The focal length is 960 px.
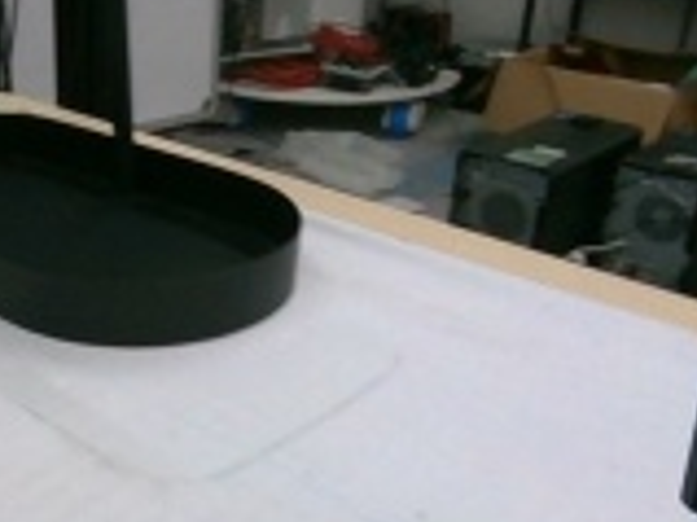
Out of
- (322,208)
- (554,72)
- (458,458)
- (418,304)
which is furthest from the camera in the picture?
(554,72)

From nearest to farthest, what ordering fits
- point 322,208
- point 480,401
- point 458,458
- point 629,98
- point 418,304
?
point 458,458 < point 480,401 < point 418,304 < point 322,208 < point 629,98

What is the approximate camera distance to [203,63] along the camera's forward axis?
259.9 cm

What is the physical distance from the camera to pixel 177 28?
2500 millimetres

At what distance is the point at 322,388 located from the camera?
366 mm

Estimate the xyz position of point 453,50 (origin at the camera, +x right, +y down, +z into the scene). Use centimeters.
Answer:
(35.0, -75.0, 359.7)

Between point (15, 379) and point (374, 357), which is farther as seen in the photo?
point (374, 357)

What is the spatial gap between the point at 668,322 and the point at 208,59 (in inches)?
90.57

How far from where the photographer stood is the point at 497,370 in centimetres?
39.5

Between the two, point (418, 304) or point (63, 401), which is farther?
point (418, 304)

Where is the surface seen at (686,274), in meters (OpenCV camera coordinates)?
(0.554, 0.025, 1.785)

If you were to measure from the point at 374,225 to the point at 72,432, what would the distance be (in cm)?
28.3

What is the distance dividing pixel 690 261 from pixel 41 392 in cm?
158.2

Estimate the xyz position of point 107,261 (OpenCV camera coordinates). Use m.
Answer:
(-0.118, 0.000, 0.456)

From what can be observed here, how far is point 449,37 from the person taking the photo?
357.6cm

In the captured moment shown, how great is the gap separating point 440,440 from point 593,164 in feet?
4.819

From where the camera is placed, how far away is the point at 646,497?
1.070ft

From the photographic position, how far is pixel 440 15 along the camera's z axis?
137.08 inches

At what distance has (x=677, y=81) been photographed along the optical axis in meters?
2.717

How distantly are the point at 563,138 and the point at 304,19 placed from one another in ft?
5.566

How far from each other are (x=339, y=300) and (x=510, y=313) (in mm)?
74

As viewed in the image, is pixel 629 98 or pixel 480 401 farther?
pixel 629 98

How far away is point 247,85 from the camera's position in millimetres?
3100
